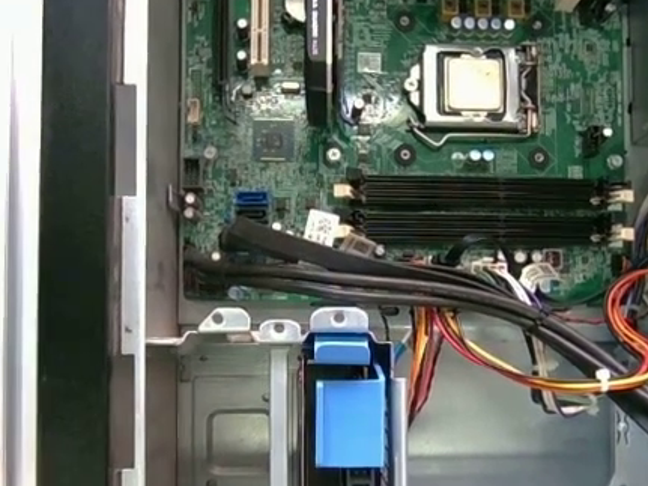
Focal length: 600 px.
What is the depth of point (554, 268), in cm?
32.0
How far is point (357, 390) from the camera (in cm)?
17.9
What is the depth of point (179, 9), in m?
0.32
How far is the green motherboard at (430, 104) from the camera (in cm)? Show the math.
Real size ≈ 24.6 cm
Edges: (182, 104), (624, 104)
Apparent size = 624 − 182 = 442 px
Distance from the camera = focal length × real size / apparent size = 600 × 24.6 / 442 = 33.4 cm
